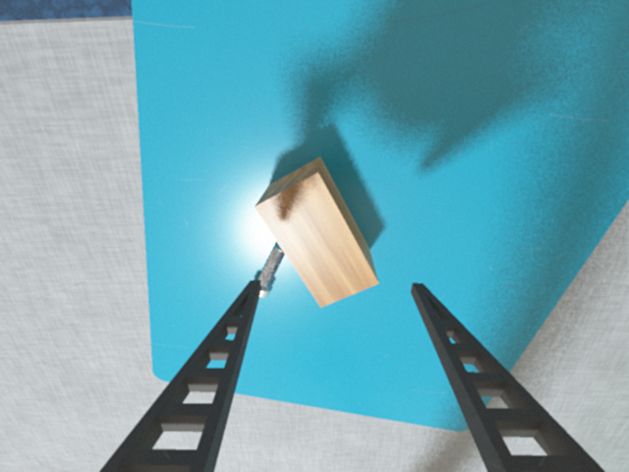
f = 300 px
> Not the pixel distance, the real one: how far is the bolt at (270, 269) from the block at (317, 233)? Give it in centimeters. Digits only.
6.2
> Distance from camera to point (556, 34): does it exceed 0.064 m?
Yes.
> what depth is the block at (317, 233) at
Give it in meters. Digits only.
0.163
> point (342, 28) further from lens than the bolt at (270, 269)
No.
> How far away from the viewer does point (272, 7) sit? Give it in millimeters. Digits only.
155
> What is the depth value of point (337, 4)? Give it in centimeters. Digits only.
15.3
